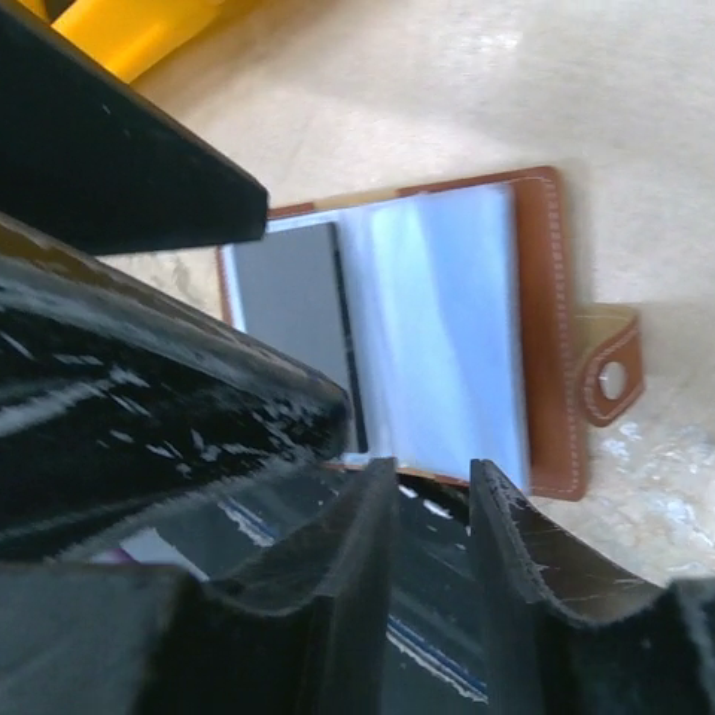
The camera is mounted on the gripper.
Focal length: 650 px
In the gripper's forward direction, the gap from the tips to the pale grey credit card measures 11 centimetres.
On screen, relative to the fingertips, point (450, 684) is lower.
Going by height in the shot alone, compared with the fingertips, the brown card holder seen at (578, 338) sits higher.
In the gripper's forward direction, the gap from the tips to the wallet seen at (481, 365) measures 6 centimetres.
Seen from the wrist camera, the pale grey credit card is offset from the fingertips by 5 centimetres left.
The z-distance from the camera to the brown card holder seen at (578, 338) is 20 centimetres.
